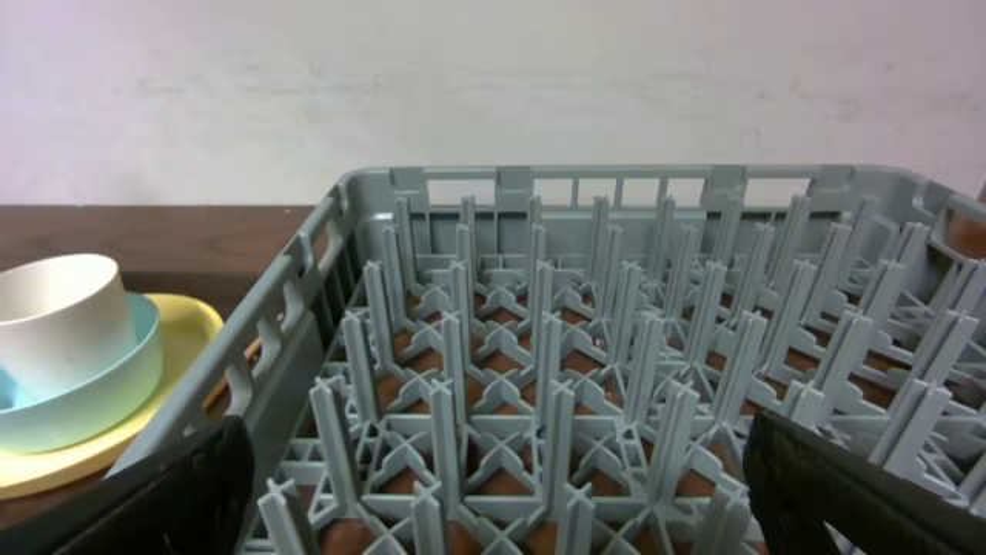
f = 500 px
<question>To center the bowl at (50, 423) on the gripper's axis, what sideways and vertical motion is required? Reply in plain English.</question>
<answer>Aligning the claw with the bowl at (50, 423) in the gripper's own frame takes 24.8 centimetres left and 12.1 centimetres down.</answer>
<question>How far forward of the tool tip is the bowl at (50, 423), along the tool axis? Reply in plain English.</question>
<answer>Projected onto the approach axis, the distance from the fingertips to the bowl at (50, 423) comes to 14.6 centimetres.</answer>
